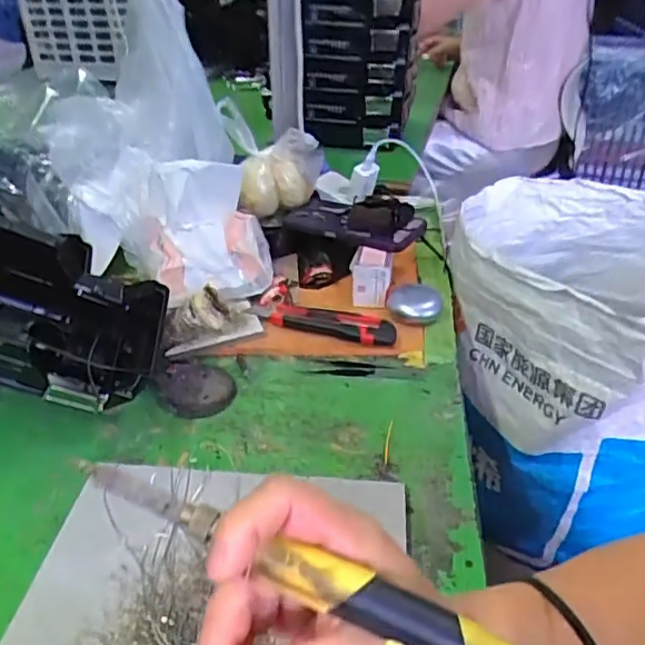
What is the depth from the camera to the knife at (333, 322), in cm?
67.5
